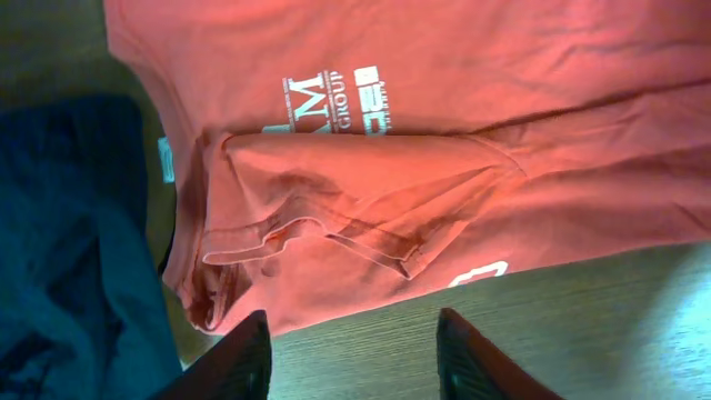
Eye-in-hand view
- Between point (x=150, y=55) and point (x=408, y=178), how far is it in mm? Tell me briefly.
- About 210 millimeters apart.
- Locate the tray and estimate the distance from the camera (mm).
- The camera can't see the tray from here.
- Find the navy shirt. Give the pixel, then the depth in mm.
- (x=67, y=245), 217 millimeters
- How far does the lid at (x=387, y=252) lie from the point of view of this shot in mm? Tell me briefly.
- I don't see the lid anywhere in the frame.
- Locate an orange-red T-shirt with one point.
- (x=467, y=77)
